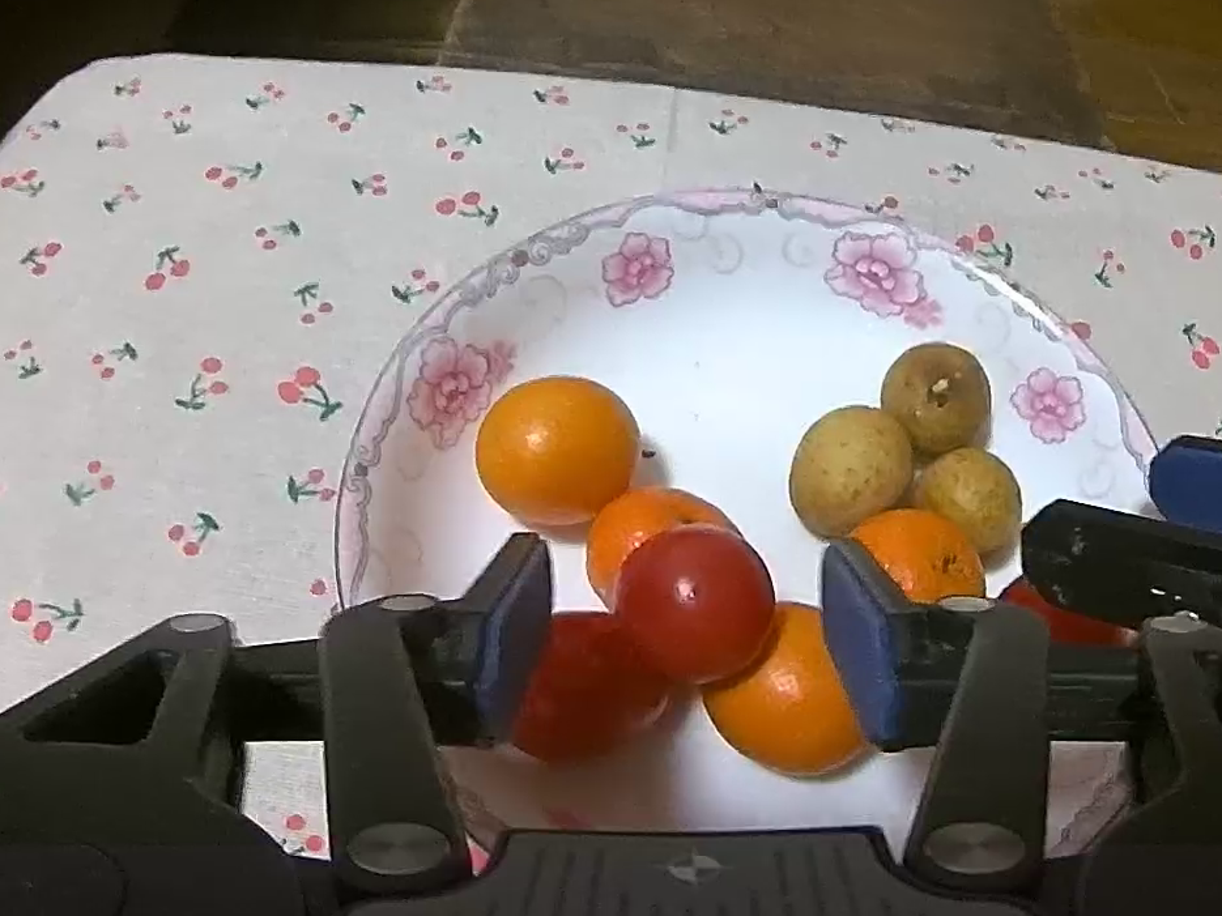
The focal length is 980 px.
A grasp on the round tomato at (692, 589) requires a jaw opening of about 27 mm.
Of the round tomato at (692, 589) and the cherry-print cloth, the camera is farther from the cherry-print cloth.
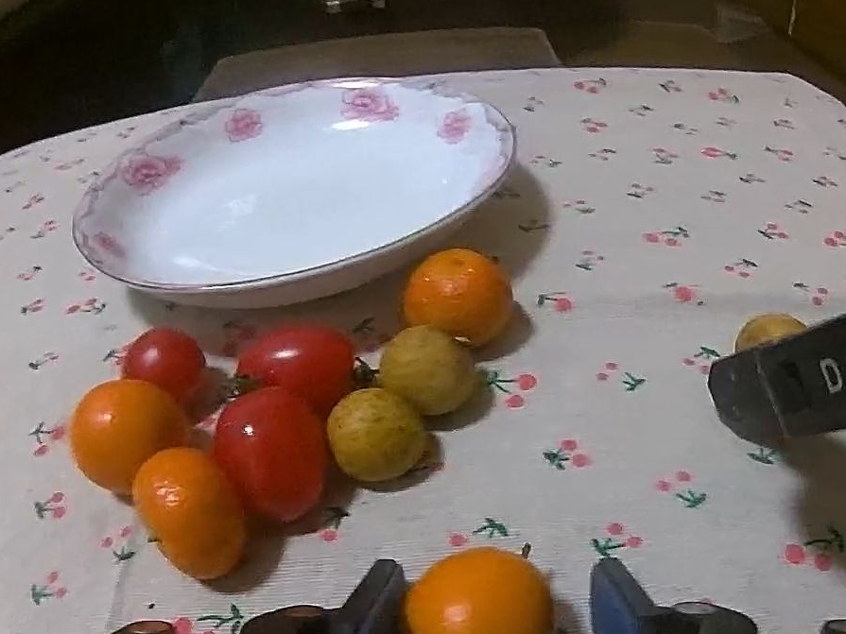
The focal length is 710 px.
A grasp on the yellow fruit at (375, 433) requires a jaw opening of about 25 mm.
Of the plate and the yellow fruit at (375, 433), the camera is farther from the plate.
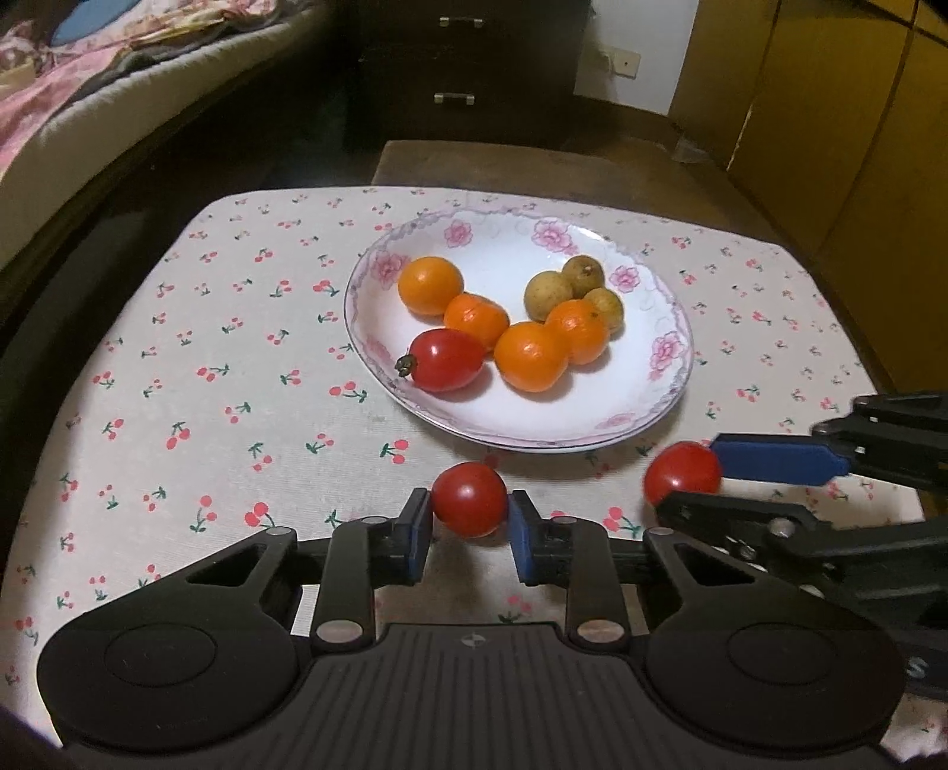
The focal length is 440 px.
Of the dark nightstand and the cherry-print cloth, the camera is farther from the dark nightstand.
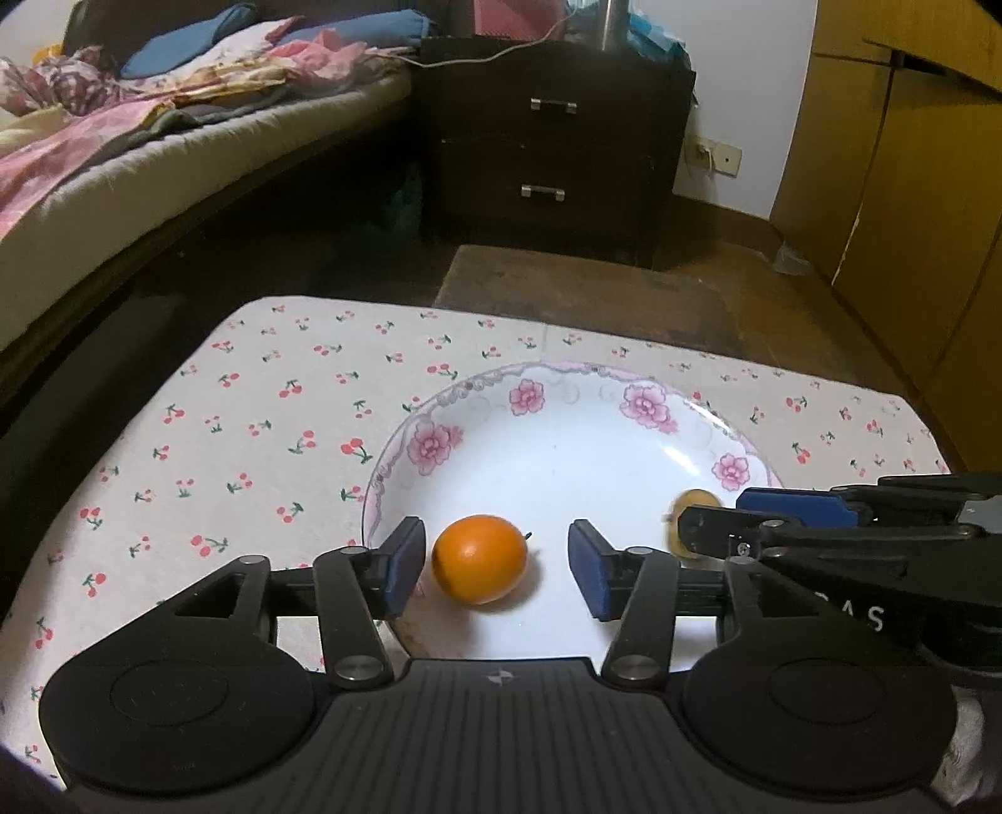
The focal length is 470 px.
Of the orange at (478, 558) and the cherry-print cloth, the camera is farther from the cherry-print cloth.
